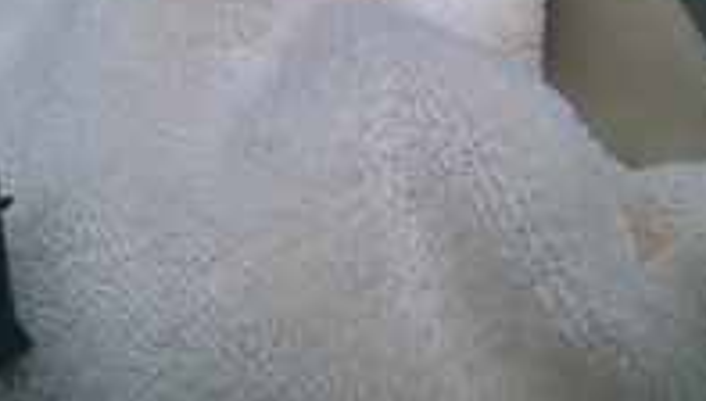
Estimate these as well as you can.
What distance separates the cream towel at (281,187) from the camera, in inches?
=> Roughly 4.0 inches.
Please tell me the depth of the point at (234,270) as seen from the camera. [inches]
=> Roughly 3.8 inches.
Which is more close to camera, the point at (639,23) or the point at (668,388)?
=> The point at (668,388).
